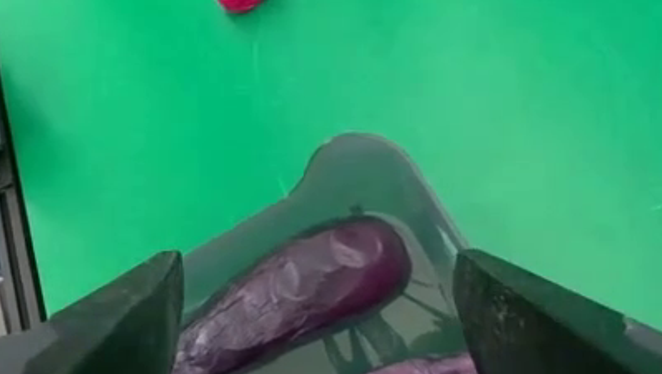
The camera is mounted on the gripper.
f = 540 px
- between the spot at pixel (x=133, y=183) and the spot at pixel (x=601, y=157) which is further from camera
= spot at pixel (x=133, y=183)
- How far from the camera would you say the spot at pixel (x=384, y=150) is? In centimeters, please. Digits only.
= 19.2
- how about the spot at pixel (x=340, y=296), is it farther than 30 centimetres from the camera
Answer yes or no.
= No
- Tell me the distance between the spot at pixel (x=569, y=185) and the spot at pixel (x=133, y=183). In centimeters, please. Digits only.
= 23.1
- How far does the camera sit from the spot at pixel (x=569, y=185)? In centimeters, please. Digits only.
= 25.3
